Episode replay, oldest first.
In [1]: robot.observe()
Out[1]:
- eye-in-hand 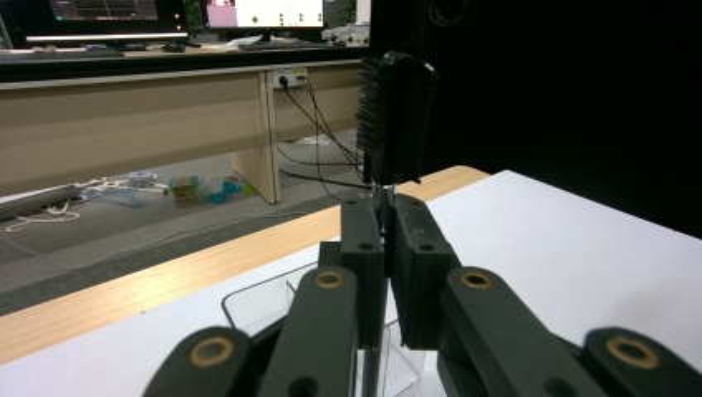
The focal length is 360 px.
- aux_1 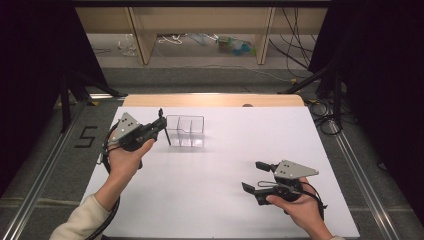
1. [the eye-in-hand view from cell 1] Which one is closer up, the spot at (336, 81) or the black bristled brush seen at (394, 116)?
black bristled brush seen at (394, 116)
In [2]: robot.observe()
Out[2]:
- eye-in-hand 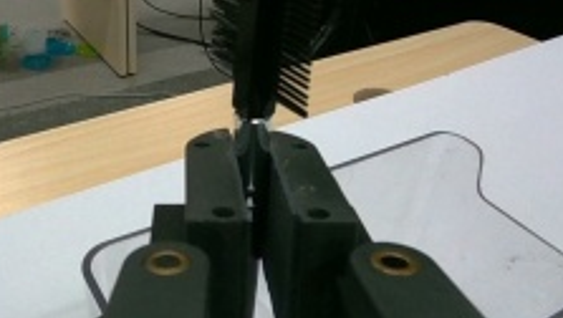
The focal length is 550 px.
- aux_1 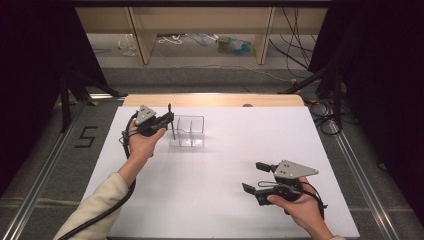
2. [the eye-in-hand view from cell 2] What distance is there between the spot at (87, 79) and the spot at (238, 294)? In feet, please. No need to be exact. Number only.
6
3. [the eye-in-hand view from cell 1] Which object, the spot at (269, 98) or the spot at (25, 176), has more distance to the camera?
spot at (269, 98)
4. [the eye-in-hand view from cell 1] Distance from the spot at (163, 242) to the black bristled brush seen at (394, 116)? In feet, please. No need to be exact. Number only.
6
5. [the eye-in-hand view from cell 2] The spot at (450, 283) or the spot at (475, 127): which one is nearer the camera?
spot at (450, 283)
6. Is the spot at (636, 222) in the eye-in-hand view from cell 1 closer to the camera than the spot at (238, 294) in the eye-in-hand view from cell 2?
No
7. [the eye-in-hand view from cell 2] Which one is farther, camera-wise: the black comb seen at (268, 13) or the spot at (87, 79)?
spot at (87, 79)
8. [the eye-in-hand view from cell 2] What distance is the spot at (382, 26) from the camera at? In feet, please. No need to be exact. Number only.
5
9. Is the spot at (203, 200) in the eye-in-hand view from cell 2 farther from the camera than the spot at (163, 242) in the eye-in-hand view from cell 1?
No
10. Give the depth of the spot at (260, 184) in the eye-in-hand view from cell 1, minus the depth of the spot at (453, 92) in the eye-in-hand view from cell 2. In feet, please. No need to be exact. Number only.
5
